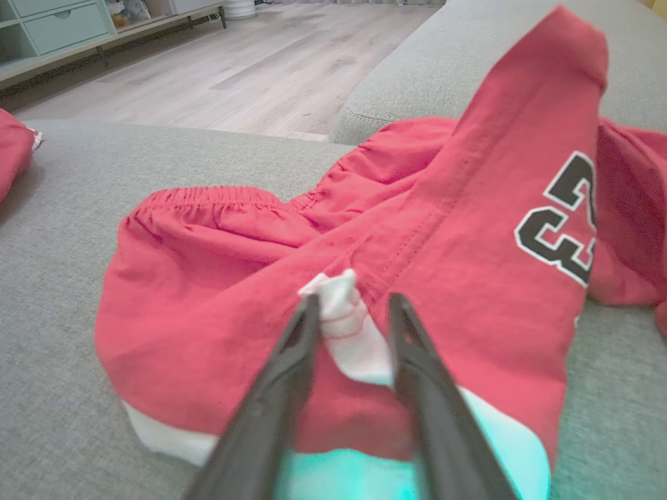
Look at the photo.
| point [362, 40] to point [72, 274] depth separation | 193.1 cm |
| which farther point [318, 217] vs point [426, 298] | point [318, 217] |
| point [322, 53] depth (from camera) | 194.9 cm |
